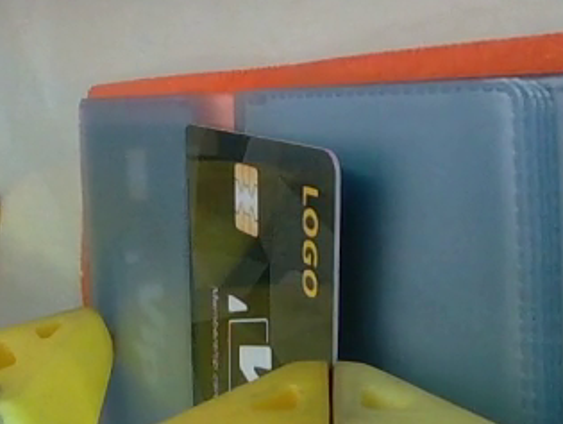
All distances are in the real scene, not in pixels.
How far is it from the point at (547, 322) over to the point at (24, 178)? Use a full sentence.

The distance from the point at (547, 322) to the point at (24, 178) is 17.9 cm.

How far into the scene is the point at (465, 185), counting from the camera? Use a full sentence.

The point at (465, 185) sits 8.5 cm from the camera.

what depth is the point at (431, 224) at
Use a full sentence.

The z-distance from the camera to the point at (431, 224) is 9.1 cm.

